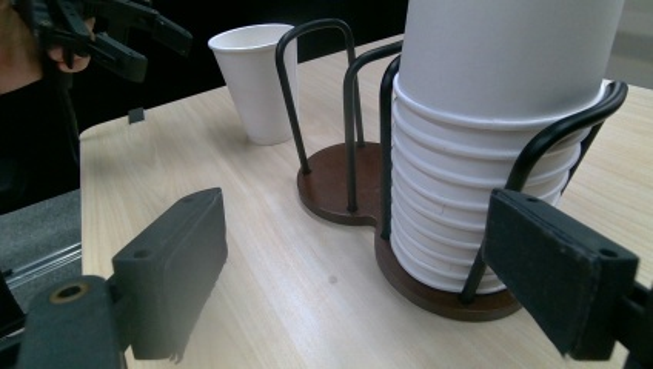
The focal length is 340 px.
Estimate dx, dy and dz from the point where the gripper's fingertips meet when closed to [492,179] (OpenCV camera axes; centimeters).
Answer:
(6.1, -0.9, 2.7)

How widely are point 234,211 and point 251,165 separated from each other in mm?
68

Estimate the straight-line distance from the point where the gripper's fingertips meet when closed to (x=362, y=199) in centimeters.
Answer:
15.8

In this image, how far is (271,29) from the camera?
362 mm

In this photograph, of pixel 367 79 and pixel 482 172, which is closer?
pixel 482 172

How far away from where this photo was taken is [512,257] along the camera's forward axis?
0.087m

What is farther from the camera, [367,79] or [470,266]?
[367,79]

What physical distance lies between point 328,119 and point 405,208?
24.3cm

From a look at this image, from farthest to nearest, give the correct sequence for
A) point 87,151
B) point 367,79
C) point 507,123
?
point 367,79
point 87,151
point 507,123

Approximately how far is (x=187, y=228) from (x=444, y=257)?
143 mm

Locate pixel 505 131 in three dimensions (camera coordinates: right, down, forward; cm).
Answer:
(6.8, -2.0, 12.5)

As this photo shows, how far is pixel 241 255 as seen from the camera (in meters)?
0.249

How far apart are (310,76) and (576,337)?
504 millimetres

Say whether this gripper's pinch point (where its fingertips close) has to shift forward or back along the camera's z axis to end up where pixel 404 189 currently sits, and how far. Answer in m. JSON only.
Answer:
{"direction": "forward", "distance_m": 0.069}

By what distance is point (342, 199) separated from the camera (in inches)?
10.67

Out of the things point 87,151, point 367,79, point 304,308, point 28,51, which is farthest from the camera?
point 367,79

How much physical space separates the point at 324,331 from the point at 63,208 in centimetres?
155.2

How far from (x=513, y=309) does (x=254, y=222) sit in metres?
0.192

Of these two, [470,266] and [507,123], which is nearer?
[507,123]

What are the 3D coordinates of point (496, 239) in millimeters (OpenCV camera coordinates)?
(48, 15, 93)

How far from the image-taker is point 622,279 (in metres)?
0.063

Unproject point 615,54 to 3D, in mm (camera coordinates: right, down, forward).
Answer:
(1031, -462, 1184)

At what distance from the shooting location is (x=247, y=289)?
0.225 m

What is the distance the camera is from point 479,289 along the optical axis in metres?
0.190

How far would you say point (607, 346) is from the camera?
67mm

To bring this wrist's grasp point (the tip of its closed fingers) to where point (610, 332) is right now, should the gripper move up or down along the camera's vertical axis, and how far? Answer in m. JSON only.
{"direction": "down", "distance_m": 0.023}

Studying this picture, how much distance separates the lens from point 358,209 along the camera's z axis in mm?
259
